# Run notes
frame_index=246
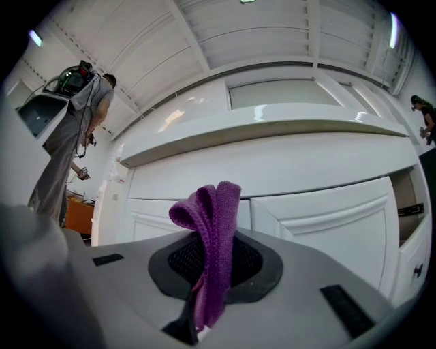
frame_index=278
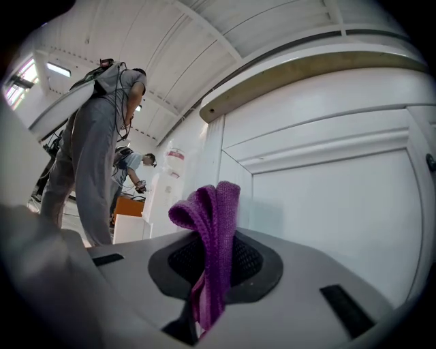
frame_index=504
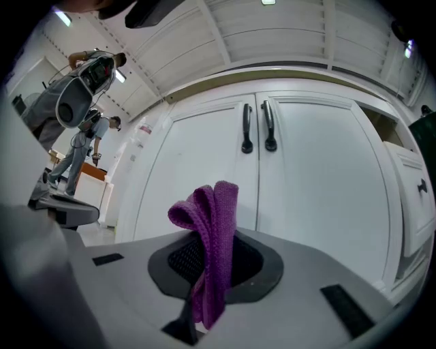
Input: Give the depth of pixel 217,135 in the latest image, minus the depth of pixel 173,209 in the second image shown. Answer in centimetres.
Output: 11.4
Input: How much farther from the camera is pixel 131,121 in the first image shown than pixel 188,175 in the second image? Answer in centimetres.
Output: 80.6
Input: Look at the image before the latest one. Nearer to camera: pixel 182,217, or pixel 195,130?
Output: pixel 182,217
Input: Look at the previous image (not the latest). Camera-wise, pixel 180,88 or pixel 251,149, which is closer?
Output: pixel 251,149
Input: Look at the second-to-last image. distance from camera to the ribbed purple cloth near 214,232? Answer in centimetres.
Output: 7.3
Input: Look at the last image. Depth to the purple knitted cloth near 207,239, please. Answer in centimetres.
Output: 7.0
